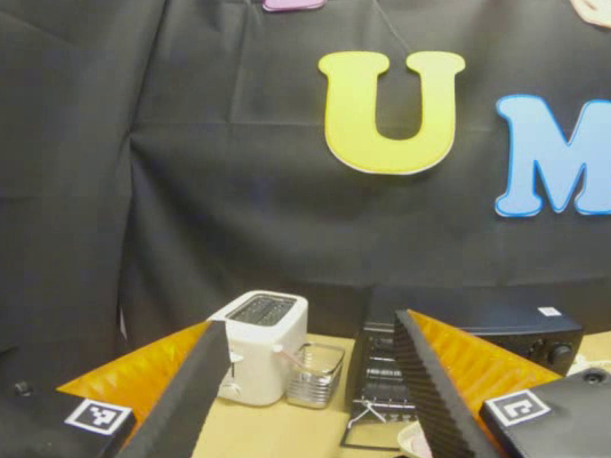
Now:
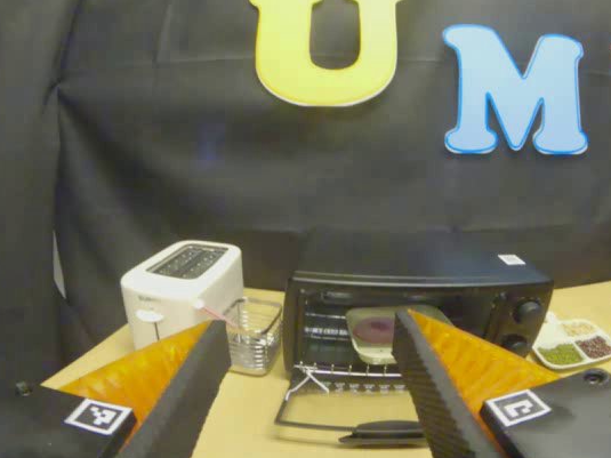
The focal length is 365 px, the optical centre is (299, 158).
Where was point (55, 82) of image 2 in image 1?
[128, 132]
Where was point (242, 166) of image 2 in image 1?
[310, 223]
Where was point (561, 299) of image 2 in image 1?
[590, 343]
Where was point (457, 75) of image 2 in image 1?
[508, 144]
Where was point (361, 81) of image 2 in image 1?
[422, 151]
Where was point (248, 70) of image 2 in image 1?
[318, 136]
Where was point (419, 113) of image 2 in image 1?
[473, 179]
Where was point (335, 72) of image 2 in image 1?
[398, 142]
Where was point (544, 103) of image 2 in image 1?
[586, 167]
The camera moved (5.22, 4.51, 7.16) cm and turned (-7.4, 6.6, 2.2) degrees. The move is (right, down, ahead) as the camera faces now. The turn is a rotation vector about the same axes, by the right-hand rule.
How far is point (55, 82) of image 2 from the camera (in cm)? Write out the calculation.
In image 1: (128, 132)
Lens distortion: too large to triangulate
Estimated depth: about 75.9 cm
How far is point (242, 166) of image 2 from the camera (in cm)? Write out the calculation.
In image 1: (310, 223)
Lens distortion: too large to triangulate
Estimated depth: about 76.7 cm
